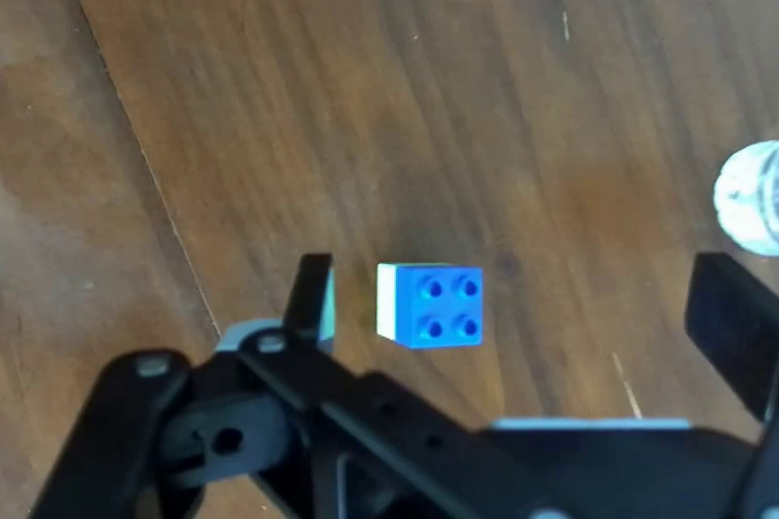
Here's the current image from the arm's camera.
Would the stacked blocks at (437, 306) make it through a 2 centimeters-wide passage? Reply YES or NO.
NO

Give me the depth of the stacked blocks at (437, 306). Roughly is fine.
26 centimeters

